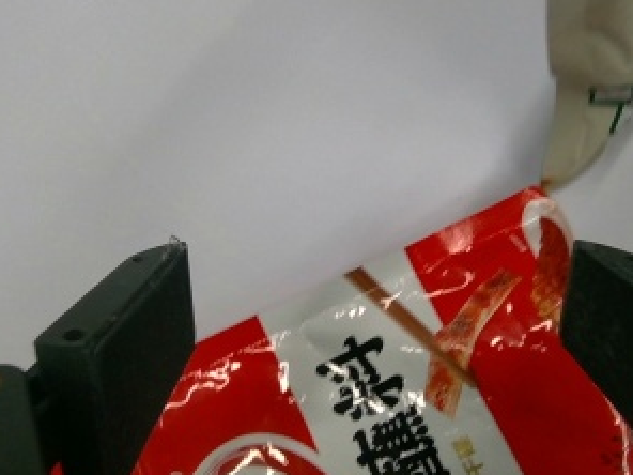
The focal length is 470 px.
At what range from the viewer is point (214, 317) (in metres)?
0.179

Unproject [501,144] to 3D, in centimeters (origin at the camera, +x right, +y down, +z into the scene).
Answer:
(7.5, -3.8, 18.6)

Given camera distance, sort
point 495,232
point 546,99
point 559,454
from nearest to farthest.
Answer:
point 559,454 < point 495,232 < point 546,99

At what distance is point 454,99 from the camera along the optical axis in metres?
0.193

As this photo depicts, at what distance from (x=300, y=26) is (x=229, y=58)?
0.035 meters

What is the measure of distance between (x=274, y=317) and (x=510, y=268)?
0.083 metres

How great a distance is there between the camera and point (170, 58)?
0.697 ft

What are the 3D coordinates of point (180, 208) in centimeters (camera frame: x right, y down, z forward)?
(-5.6, -1.2, 19.3)

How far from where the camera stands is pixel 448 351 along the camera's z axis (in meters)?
0.150

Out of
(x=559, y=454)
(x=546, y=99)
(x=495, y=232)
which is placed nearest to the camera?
(x=559, y=454)

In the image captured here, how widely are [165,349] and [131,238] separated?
0.389ft

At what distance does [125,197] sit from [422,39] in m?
0.145

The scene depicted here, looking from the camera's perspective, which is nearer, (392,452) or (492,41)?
(392,452)

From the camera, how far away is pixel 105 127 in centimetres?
20.6

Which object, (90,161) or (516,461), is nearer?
(516,461)

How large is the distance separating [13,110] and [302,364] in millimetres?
175

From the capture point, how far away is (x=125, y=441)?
7.2 cm

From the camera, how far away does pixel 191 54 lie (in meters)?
0.212

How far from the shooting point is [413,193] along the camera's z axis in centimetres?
18.4

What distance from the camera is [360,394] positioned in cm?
15.9

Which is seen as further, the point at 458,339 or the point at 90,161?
the point at 90,161

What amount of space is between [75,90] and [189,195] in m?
0.078

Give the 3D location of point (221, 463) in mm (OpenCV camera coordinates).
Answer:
(-32, 77, 158)
